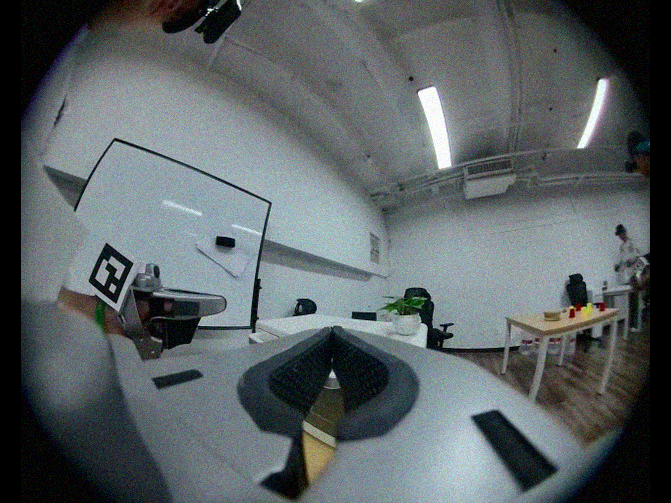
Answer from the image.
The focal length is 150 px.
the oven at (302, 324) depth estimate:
1.3 ft
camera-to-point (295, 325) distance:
1.2 ft
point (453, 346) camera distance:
6.3 ft
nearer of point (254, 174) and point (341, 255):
point (254, 174)
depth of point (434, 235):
8.4 ft
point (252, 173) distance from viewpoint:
3.4 ft
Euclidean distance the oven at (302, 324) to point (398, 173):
9.5 ft
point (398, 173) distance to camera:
7.9 ft
